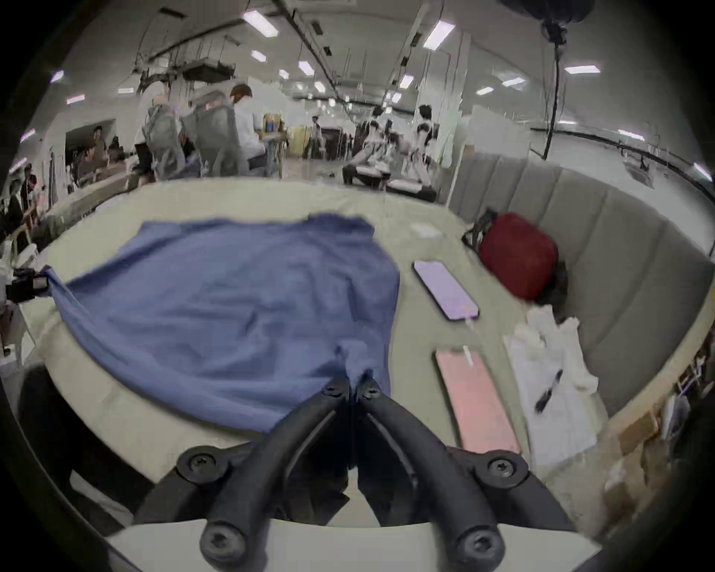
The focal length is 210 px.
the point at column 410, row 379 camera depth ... 21.7 cm
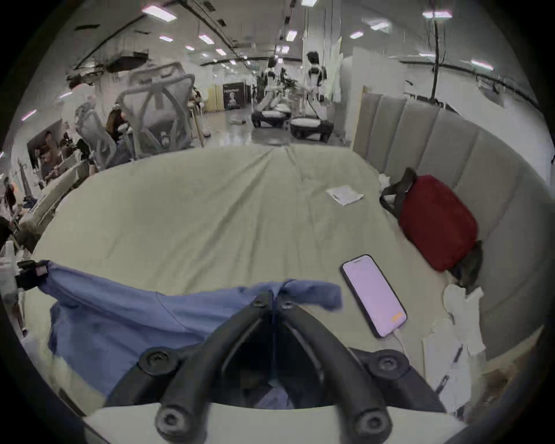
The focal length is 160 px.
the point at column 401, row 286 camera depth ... 25.0 cm
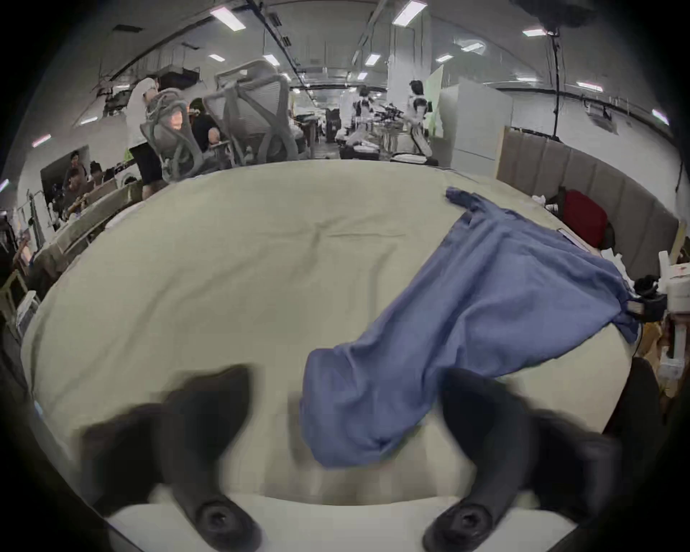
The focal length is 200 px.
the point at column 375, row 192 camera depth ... 44.8 cm
